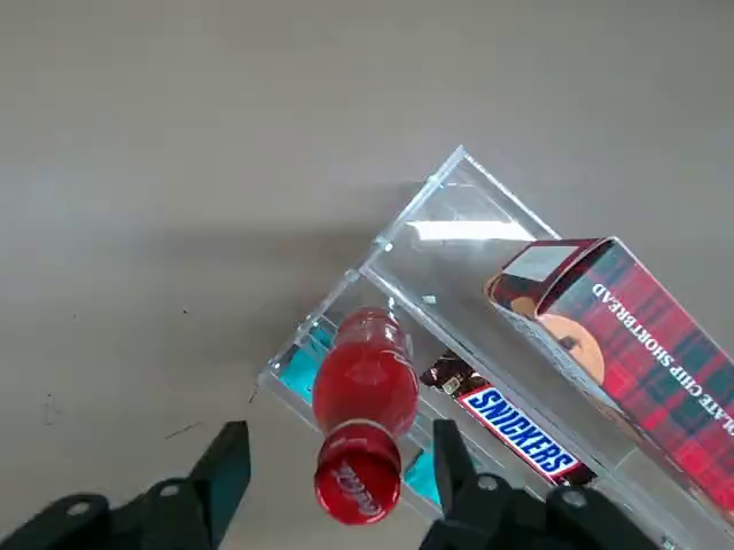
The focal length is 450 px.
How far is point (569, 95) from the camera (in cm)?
37.2
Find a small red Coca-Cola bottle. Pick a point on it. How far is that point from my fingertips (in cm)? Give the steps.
Where the fingertips would meet: at (344, 432), depth ~ 15.6 cm
Small red Coca-Cola bottle: at (365, 386), depth ~ 18.9 cm
Forward = object depth - fingertip depth = 18.9 - 15.6 = 3.3 cm
Right of the fingertips ~ 0.7 cm
Down from the fingertips ~ -0.8 cm
Total distance = sqrt(forward**2 + right**2 + down**2) = sqrt(3.3**2 + 0.7**2 + (-0.8)**2) = 3.5 cm
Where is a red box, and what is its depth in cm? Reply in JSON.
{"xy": [585, 295], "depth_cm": 16.3}
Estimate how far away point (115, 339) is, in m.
0.404
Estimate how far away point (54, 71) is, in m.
0.379
